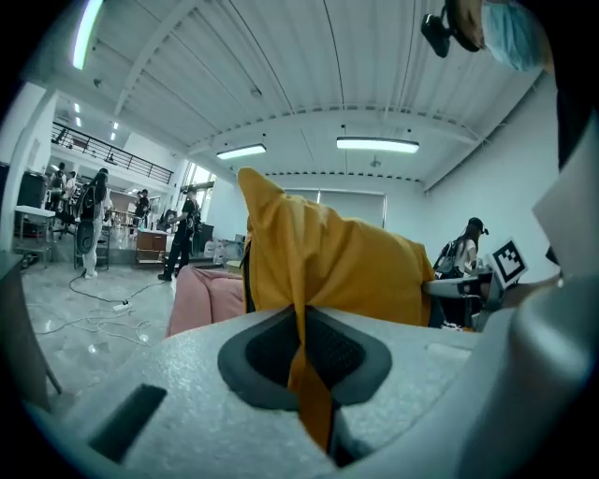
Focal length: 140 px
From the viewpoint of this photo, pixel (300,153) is 9.3 feet away.
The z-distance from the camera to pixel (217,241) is 13.2 feet.
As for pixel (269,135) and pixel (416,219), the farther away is pixel (416,219).
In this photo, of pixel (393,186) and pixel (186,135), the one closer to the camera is pixel (186,135).
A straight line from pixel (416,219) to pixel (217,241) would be 18.5 feet long.
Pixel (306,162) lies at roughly 10.4 feet from the camera.
